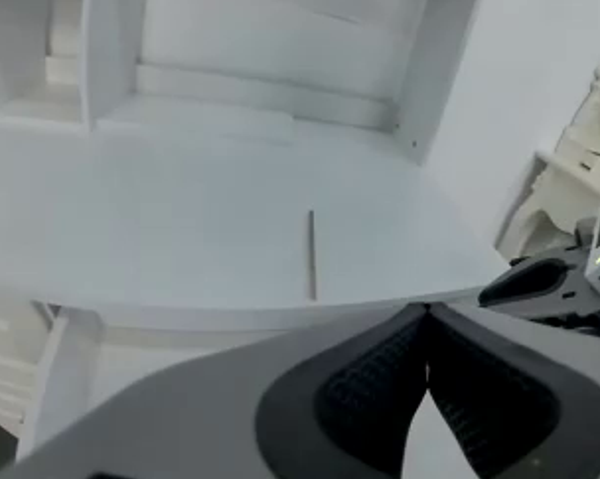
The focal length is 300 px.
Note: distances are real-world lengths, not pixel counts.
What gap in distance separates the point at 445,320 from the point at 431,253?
0.344m

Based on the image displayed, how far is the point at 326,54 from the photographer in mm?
674

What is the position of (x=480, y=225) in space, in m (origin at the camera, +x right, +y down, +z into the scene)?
(0.777, -0.029, 1.160)

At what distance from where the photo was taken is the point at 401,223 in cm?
45.4

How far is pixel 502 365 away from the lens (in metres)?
0.063

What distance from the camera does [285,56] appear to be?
67.9 centimetres

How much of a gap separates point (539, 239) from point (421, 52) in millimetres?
1253

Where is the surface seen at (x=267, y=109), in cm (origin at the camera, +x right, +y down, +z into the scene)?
(-9.9, -32.7, 75.4)

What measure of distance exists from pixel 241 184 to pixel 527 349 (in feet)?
1.532

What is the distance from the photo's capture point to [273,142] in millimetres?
616

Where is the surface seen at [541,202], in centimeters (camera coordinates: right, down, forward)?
(97.7, -10.8, 95.7)

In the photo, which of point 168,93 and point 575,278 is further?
point 168,93

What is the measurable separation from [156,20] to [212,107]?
254 mm

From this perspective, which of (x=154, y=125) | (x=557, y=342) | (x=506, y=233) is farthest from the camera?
(x=506, y=233)

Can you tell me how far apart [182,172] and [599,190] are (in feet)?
3.993

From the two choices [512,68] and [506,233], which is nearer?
[512,68]

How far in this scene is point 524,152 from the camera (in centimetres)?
92.1

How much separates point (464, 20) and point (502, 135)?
597 mm

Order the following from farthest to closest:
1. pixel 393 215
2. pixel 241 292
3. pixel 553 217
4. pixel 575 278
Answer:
pixel 553 217 > pixel 393 215 > pixel 241 292 > pixel 575 278

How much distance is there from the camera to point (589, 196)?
2.381 ft

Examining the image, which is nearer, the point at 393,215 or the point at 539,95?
the point at 393,215

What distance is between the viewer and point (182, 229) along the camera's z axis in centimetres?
39.6

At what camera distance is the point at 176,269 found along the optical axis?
1.147 feet
